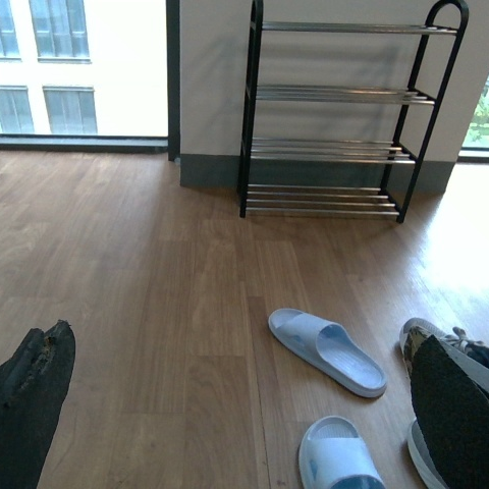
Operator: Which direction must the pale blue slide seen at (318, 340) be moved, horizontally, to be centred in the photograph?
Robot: Left
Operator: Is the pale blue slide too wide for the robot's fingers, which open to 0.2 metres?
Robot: No
